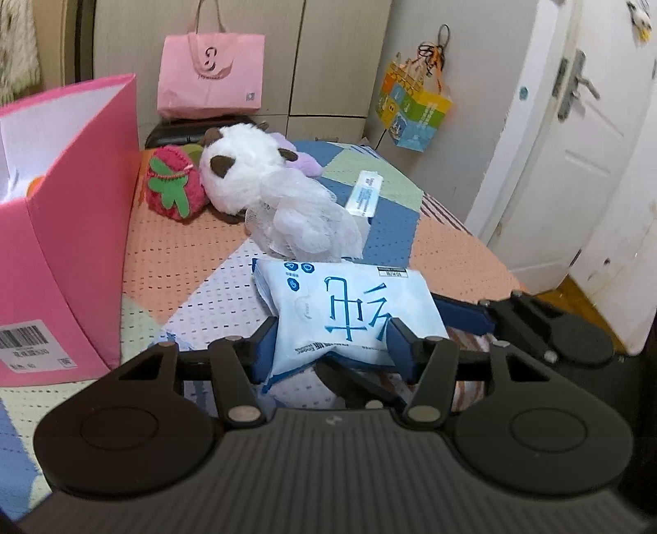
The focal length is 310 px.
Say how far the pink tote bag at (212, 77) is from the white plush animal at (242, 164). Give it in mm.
Approximately 741mm.

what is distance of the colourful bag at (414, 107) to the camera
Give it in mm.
Approximately 775mm.

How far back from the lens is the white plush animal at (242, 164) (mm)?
Approximately 225mm.

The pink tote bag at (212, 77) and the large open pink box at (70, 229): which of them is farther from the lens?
The pink tote bag.

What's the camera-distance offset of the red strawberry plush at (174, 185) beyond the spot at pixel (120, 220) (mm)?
Approximately 29mm.

